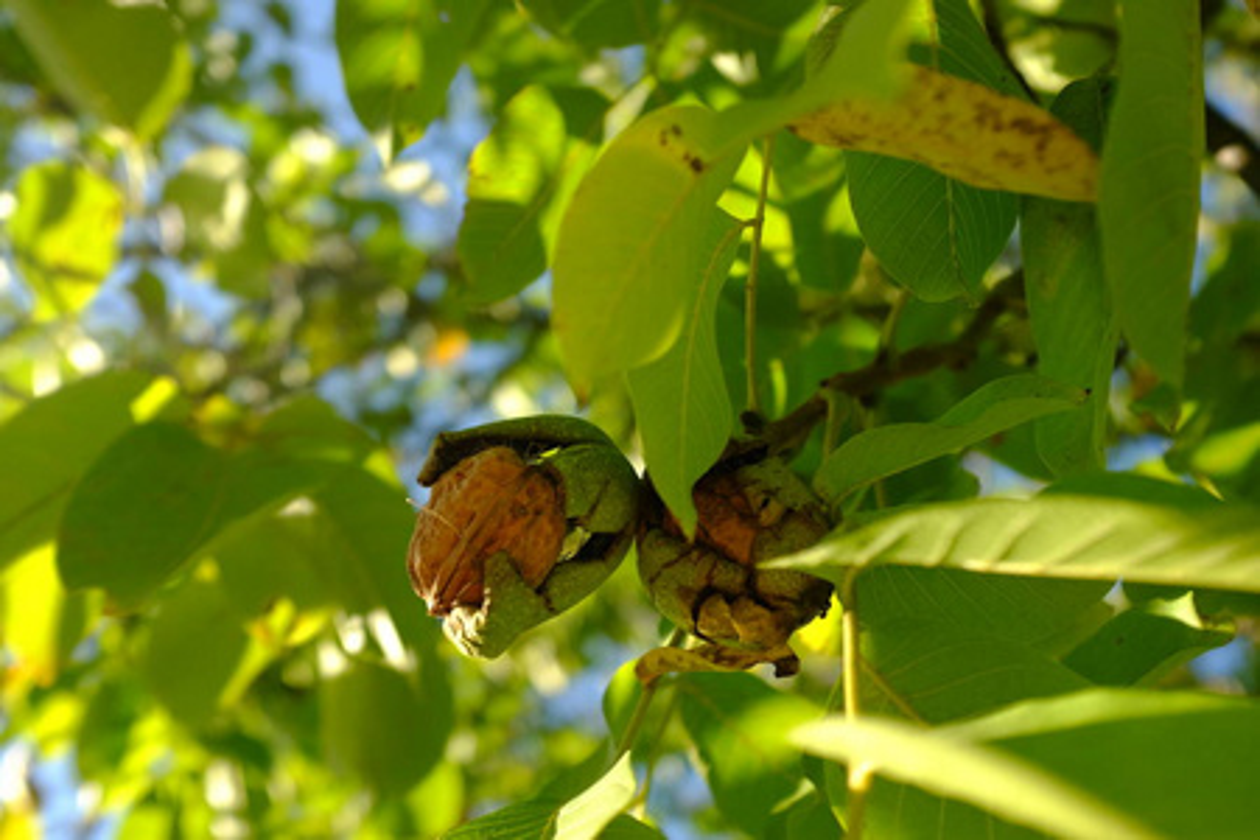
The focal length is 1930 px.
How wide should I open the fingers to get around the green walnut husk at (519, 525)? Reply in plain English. It measures about 1.7 inches.
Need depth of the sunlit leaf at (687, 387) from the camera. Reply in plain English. Roughly 15.3 inches from the viewpoint.
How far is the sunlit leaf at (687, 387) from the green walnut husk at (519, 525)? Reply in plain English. I'd say 1.8 inches.
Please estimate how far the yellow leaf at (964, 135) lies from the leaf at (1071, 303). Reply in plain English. ~3.1 inches
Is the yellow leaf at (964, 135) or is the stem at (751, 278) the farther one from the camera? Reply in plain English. The stem is further.
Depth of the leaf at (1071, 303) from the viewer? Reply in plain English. Somewhere near 15.7 inches.
